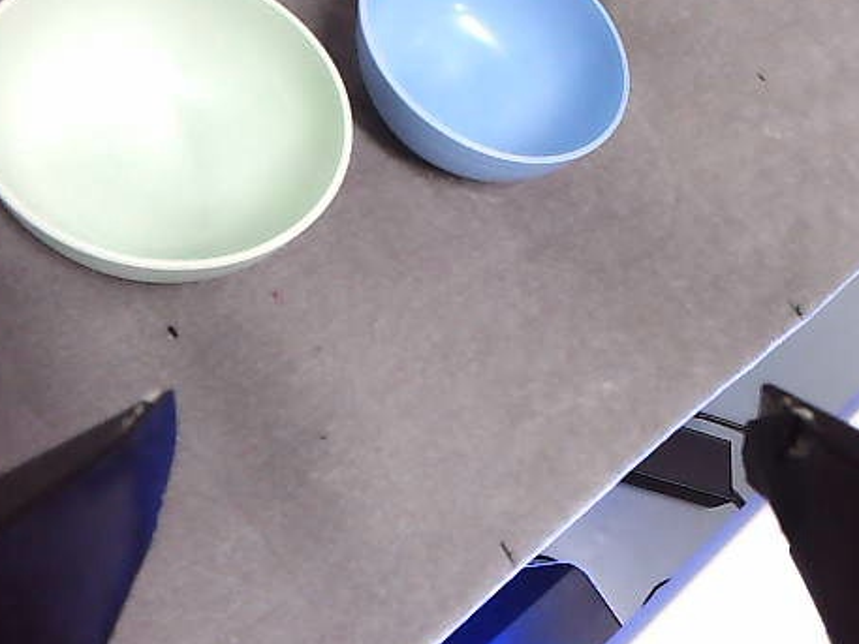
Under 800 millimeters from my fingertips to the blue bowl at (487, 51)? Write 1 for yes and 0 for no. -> 1
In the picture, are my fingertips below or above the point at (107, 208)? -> below
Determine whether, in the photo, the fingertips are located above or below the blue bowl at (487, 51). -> below
